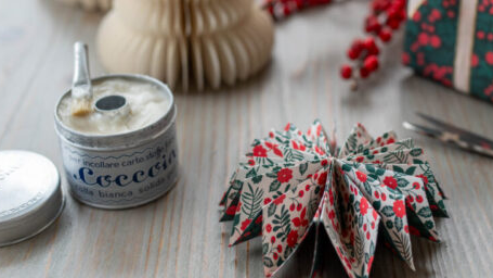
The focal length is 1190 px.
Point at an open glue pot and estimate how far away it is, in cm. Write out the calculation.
Location: (117, 138)
Opposite edges: (85, 45), (137, 205)
Span in the image = √((137 − 85)² + (205 − 45)²) = 168 px
Physical span ≈ 9.1 cm
Depth = focal length × physical span ÷ span in the image = 1190 × 9.1 ÷ 168 = 64.5 cm
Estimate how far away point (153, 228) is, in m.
0.643
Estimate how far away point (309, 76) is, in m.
0.779
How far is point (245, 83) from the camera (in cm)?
77.1
